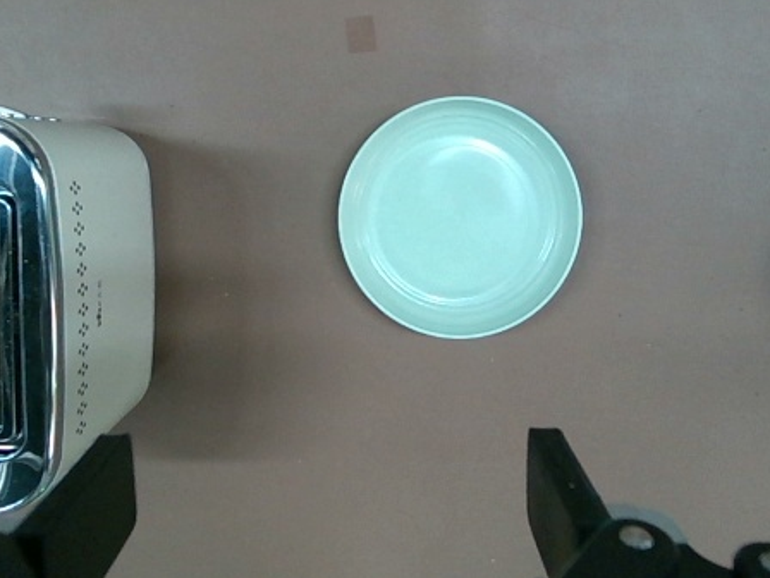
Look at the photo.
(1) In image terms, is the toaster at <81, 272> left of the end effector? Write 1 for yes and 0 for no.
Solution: 1
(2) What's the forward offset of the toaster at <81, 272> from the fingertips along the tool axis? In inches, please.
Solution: 10.3 inches along the approach axis.
